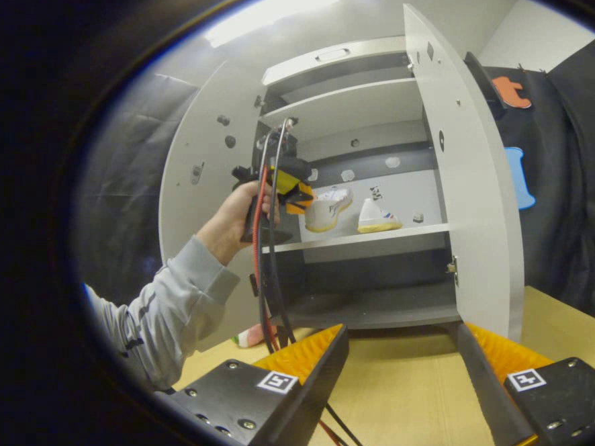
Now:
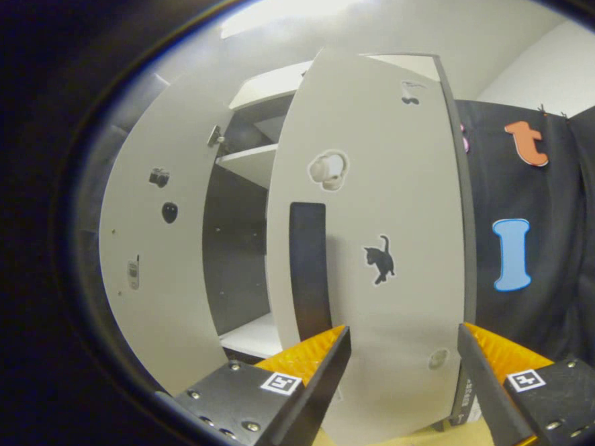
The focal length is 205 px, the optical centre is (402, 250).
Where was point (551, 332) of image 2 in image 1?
[571, 262]
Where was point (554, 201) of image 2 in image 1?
[542, 136]
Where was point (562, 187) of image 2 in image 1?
[547, 126]
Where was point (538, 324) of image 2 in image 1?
[554, 247]
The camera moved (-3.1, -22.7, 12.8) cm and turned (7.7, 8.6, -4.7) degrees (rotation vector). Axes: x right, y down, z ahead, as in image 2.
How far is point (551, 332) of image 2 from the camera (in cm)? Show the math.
In image 1: (571, 262)
Lens distortion: too large to triangulate
Estimated depth ≈ 64.1 cm
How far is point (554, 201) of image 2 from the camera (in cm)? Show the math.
In image 1: (542, 136)
Lens distortion: too large to triangulate
Estimated depth ≈ 61.2 cm
